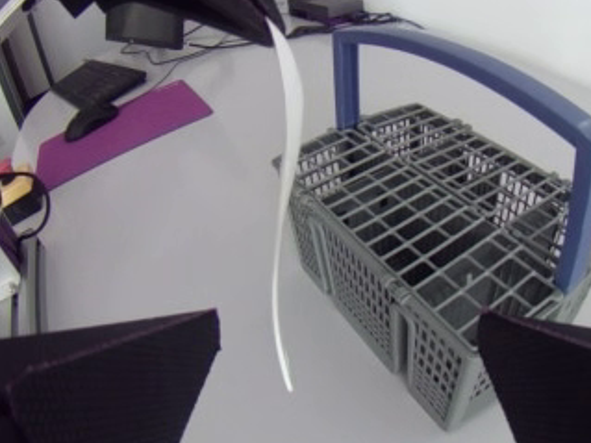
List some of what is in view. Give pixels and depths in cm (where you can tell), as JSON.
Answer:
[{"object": "blue handle", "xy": [490, 69], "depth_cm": 17.6}, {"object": "thin strip", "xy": [282, 217]}]

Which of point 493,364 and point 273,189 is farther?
point 273,189

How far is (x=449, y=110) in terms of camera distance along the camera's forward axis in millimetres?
587

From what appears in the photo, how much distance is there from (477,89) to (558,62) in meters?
0.204

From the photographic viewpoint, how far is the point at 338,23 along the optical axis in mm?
1007

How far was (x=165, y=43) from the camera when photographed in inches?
35.56

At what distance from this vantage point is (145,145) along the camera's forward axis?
0.666m

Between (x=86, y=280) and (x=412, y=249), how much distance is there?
375 mm

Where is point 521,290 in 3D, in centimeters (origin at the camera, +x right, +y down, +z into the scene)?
(11.5, 3.6, 19.2)

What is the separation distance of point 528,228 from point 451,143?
0.111 metres

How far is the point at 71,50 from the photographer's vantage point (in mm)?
3718

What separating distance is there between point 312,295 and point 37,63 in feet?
15.323

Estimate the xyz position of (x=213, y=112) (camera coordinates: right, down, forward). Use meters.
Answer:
(-0.146, -0.189, 0.713)

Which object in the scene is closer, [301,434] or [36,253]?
[301,434]

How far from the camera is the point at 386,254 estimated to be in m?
0.227

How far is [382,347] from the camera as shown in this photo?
29.0 cm

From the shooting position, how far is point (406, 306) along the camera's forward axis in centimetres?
20.7

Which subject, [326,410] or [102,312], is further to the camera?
[102,312]
